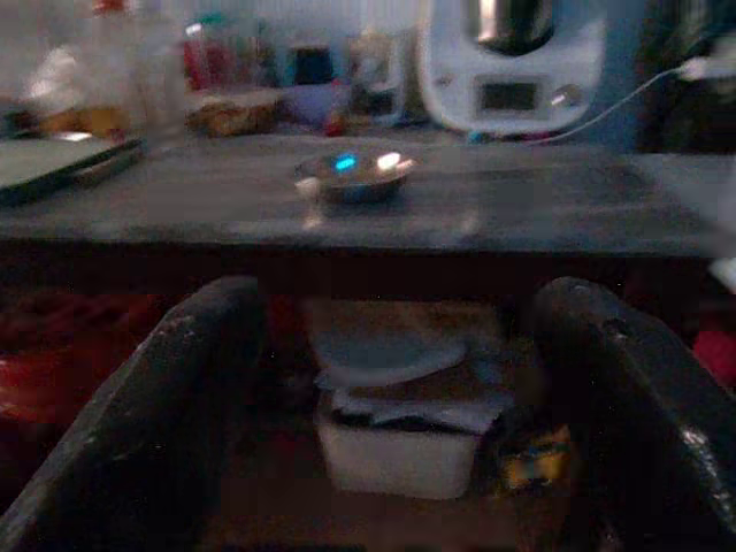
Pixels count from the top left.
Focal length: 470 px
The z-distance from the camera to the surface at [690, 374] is 0.065 meters.
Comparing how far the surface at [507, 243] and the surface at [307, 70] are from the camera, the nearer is the surface at [507, 243].
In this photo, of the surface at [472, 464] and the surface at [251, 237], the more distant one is the surface at [472, 464].
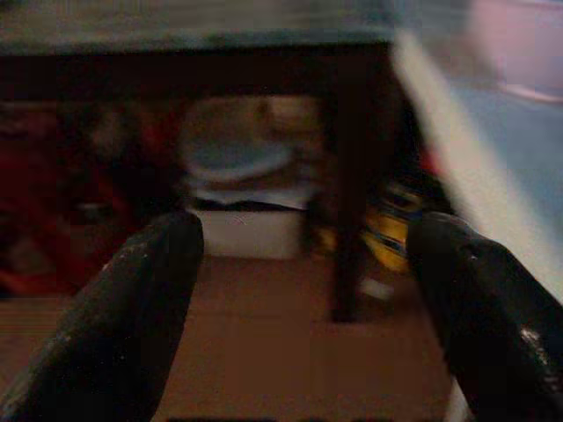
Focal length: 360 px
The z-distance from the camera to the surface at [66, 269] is 0.868 meters.
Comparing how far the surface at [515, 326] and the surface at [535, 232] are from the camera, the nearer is the surface at [515, 326].
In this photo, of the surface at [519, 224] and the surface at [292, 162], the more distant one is the surface at [292, 162].
